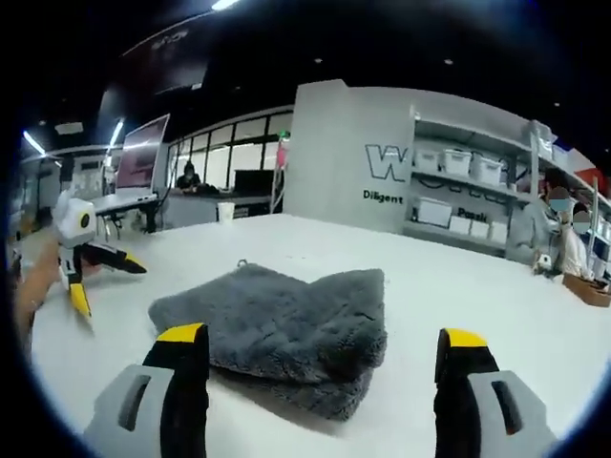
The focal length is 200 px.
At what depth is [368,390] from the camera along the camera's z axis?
14.5 centimetres

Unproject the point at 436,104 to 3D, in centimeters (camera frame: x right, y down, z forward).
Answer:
(160.2, -179.7, 190.5)

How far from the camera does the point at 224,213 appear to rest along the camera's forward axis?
2.402 feet

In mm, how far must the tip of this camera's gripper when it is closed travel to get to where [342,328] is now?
16

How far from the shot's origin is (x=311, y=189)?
2.746 m

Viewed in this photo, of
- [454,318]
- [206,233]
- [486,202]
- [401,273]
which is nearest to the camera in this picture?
[454,318]

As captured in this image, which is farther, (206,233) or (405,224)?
(405,224)

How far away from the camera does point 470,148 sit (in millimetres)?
1801

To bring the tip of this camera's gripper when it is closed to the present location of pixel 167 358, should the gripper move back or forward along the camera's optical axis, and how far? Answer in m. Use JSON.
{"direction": "back", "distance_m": 0.071}

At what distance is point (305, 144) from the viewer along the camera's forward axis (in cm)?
264.0

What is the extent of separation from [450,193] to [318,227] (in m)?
2.107

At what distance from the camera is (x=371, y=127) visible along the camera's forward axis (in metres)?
2.341

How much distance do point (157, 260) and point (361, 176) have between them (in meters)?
2.538

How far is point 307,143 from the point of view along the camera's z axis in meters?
2.626

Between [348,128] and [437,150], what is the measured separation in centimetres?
121.4

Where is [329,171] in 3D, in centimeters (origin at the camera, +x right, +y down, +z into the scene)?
(17.4, -91.1, 263.2)

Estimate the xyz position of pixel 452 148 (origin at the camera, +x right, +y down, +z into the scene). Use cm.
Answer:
(167.2, -111.9, 191.2)

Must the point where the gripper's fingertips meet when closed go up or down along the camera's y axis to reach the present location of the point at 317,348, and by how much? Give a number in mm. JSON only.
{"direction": "down", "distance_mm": 23}

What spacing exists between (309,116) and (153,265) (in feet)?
9.396

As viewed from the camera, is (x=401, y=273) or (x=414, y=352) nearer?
(x=414, y=352)

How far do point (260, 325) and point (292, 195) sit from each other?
2.784 meters

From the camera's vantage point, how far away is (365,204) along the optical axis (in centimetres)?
259.5

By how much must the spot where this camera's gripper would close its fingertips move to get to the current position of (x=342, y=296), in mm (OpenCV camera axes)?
(14, 1, 65)

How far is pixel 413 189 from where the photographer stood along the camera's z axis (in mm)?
2289

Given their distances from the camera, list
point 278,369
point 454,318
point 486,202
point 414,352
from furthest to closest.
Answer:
point 486,202
point 454,318
point 414,352
point 278,369

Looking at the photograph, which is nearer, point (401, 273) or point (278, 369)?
point (278, 369)

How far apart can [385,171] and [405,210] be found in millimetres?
805
